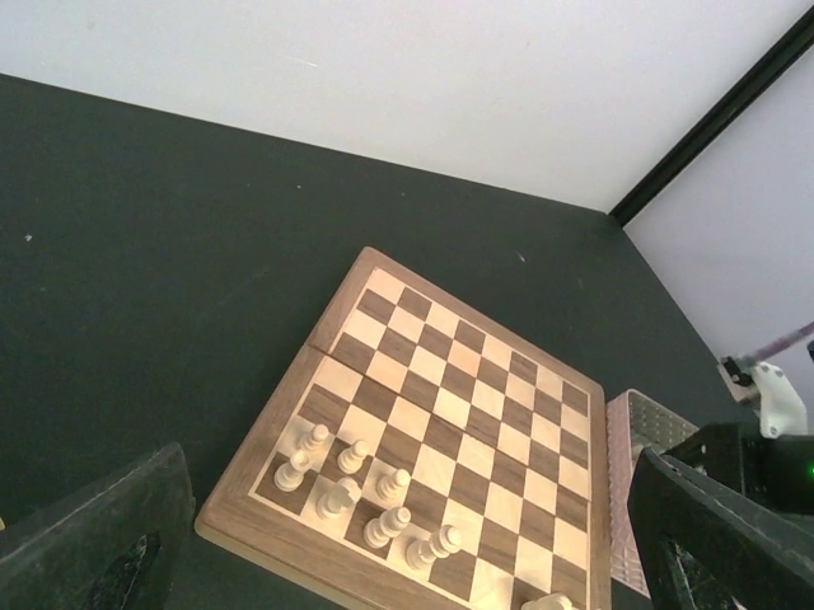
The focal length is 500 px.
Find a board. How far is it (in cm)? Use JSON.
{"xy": [455, 403], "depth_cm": 40.9}
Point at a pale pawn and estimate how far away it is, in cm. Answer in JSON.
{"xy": [379, 530], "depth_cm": 30.0}
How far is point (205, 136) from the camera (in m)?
0.523
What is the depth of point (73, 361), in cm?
31.7
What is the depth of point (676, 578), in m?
0.080
